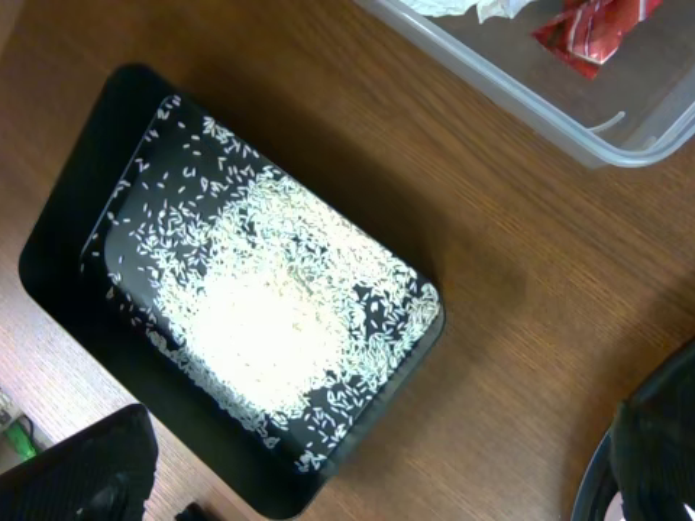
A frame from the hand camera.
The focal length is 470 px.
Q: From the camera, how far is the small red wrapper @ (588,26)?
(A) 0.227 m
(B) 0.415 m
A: A
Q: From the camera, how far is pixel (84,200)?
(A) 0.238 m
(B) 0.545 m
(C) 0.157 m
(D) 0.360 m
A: D
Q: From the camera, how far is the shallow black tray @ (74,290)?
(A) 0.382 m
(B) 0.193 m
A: A
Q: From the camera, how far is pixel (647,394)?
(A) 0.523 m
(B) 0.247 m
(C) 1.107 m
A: B
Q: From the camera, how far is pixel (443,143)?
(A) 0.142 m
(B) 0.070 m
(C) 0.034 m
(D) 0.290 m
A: D
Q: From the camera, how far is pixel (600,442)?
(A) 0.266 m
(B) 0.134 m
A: A
